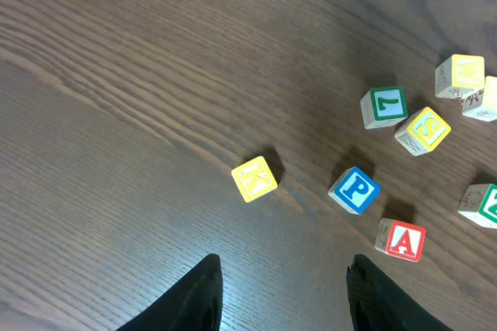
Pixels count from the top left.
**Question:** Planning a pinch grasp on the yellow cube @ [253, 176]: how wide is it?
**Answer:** Around 29mm, I'd say.

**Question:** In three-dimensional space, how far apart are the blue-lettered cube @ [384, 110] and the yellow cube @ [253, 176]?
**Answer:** Somewhere around 127mm.

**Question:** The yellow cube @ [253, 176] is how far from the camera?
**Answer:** It's about 251mm away.

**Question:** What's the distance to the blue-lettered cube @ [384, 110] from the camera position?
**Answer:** Roughly 261mm from the viewpoint.

